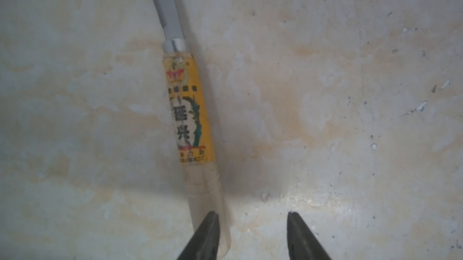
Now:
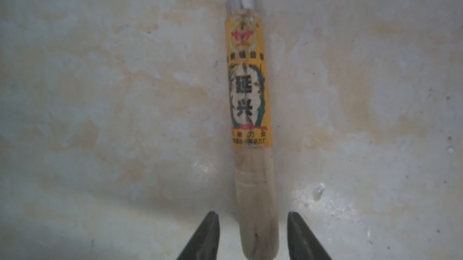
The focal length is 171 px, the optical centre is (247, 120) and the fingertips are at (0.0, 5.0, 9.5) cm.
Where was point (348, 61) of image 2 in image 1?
[277, 80]
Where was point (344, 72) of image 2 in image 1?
[274, 90]
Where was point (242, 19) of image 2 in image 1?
[173, 60]
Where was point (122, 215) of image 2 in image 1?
[97, 232]
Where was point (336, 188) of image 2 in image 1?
[281, 189]
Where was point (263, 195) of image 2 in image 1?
[207, 204]
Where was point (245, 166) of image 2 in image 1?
[189, 180]
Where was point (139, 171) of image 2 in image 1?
[109, 192]
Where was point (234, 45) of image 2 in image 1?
[169, 82]
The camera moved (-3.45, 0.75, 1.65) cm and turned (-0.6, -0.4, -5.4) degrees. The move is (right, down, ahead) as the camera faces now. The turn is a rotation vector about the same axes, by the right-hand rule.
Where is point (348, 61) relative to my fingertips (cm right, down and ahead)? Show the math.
In image 1: (277, 80)
Lens distortion: small
Without the rotation = (277, 80) rotated by (0.6, 0.4, 5.4) degrees = (282, 81)
Disparity in x = 282 - 348 = -66 px
Pixels from centre = 282 - 247 = 35 px
Depth = (focal length × move right - pixels from centre × move ahead) / disparity = (171 × (-3.45) - 35 × 1.65) / (-66) = (-589.95 - 57.75) / (-66) = -647.7 / (-66) = 9.8 cm
Right of the camera ≈ 5.8 cm
Down from the camera ≈ -3.2 cm
From the fingertips = (right, down, depth) - fingertips = (5.8, -3.2, 9.8) - (0.0, 5.0, 9.5) = (5.8, -8.2, 0.3) cm
Between the fingers? no
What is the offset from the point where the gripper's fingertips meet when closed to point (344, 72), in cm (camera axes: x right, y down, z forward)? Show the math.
In image 1: (274, 90)
Lens distortion: small
Without the rotation = (274, 90) rotated by (0.6, 0.4, 5.4) degrees = (278, 91)
Disparity in x = 278 - 344 = -66 px
Pixels from centre = 278 - 247 = 31 px
Depth = (focal length × move right - pixels from centre × move ahead) / disparity = (171 × (-3.45) - 31 × 1.65) / (-66) = (-589.95 - 51.15) / (-66) = -641.1 / (-66) = 9.7 cm
Right of the camera = (x - centre x) × depth / focal length = (344 - 247) × 9.7 / 171 = 5.5 cm
Down from the camera = (y - centre y) × depth / focal length = (72 - 120) × 9.7 / 171 = -2.7 cm
From the fingertips = (right, down, depth) - fingertips = (5.5, -2.7, 9.7) - (0.0, 5.0, 9.5) = (5.5, -7.7, 0.2) cm
Between the fingers? no
